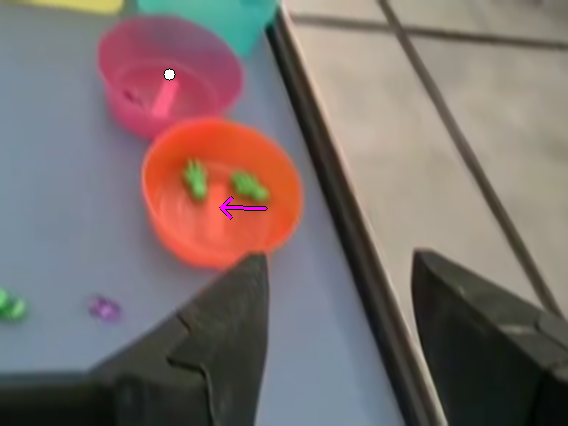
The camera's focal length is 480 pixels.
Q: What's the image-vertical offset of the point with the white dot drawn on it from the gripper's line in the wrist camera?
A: 0.6 cm up
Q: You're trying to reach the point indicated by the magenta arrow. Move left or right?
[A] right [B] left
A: [B]
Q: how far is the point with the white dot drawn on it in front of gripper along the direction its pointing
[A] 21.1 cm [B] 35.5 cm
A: [B]
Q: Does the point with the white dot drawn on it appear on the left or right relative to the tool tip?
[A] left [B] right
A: [A]
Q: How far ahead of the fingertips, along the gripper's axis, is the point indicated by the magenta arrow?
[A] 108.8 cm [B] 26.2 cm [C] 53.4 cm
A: [B]
